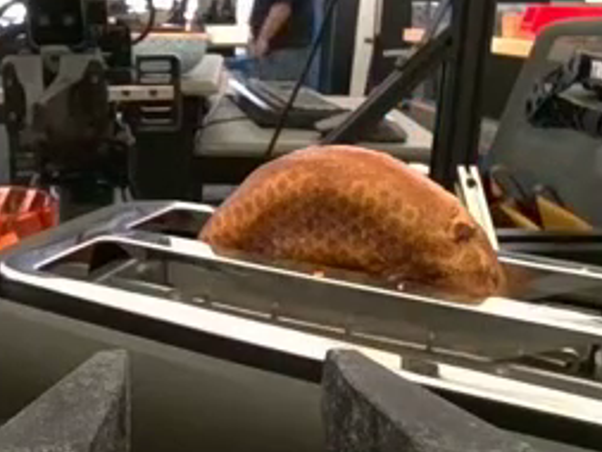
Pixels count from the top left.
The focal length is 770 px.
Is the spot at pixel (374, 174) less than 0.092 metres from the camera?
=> no
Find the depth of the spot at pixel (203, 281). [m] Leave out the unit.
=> 0.214
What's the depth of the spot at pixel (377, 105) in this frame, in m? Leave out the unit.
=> 0.758
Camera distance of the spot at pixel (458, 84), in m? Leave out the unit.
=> 0.767
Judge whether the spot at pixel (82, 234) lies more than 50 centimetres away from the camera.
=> no
